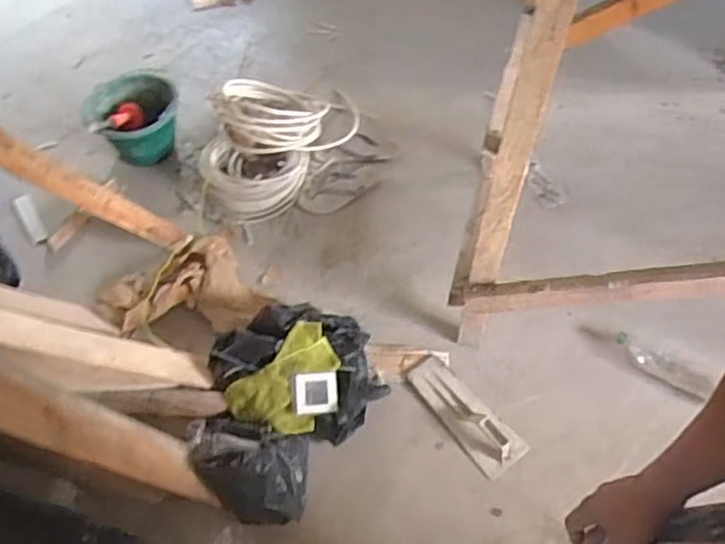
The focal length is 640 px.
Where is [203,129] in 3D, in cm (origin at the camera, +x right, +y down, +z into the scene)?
(-52.8, -47.3, 214.2)

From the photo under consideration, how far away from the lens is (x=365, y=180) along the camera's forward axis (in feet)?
6.224

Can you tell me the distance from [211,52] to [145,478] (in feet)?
5.230

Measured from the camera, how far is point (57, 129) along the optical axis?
1921 mm

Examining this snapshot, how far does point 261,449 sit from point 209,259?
59.2cm

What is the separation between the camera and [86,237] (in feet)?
5.806

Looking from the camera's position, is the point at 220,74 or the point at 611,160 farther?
the point at 220,74

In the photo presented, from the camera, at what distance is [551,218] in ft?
5.898

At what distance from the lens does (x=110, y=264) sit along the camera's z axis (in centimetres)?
181.8

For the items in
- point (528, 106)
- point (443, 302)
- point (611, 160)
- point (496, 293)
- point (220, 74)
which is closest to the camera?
point (528, 106)

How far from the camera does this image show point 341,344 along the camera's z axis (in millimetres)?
1463

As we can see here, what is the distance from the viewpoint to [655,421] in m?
1.447

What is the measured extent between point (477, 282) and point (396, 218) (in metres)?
0.490

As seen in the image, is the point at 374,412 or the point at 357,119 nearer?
the point at 374,412

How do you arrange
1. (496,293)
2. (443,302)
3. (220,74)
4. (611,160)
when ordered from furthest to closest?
(220,74)
(611,160)
(443,302)
(496,293)

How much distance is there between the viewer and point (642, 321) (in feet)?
5.114

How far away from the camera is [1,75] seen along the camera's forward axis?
7.185 ft

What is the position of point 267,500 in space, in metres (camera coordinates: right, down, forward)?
(-0.190, 0.457, 1.286)

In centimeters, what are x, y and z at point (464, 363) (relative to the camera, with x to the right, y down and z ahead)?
(24.1, 21.7, 152.2)

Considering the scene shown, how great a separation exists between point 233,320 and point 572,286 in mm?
805

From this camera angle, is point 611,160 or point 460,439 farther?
point 611,160

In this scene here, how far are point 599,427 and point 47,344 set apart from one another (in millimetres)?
1171

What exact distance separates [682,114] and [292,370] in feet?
4.987
